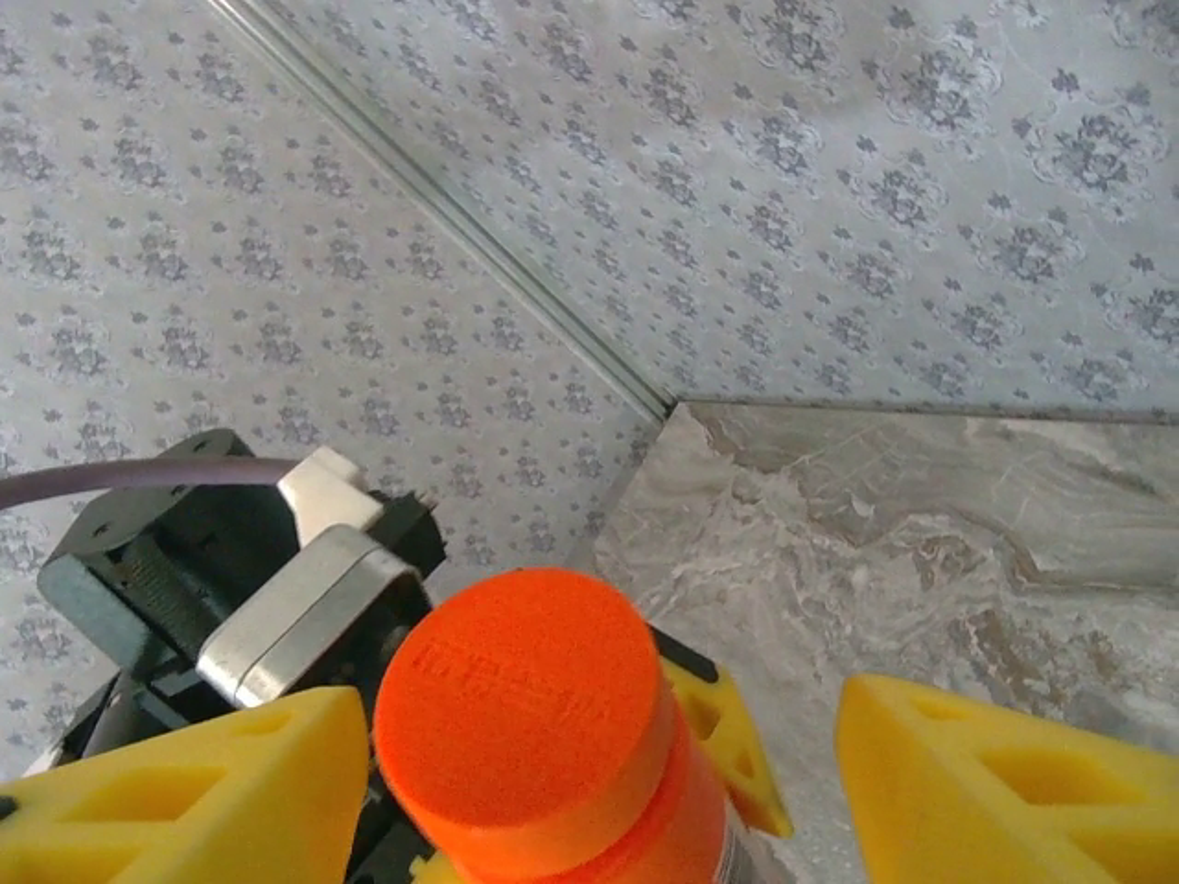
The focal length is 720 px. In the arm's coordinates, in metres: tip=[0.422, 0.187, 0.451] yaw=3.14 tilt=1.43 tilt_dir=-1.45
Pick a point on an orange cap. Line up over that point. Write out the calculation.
Orange cap: at (525, 719)
Going straight down, the gripper lands: below the picture
Gap right in the picture: about -0.022 m
Gap up in the picture: about 0.012 m
Picture right, in the arm's axes = (cos(yaw), sin(yaw)) = (cos(3.14), sin(3.14)) = (-1.000, 0.002)
Picture up, in the arm's axes = (-sin(yaw), cos(yaw)) = (-0.002, -1.000)
Move = gap right * picture right + gap up * picture up = -0.022 * (-1.000, 0.002) + 0.012 * (-0.002, -1.000) = (0.022, -0.012) m
New position = tip + move = (0.422, 0.187) + (0.022, -0.012) = (0.444, 0.175) m
Distance to move = sqrt(0.022^2 + (-0.012)^2) = 0.025 m
Lined up before moving (within 0.02 m)? 0.025 >= 0.02, so no
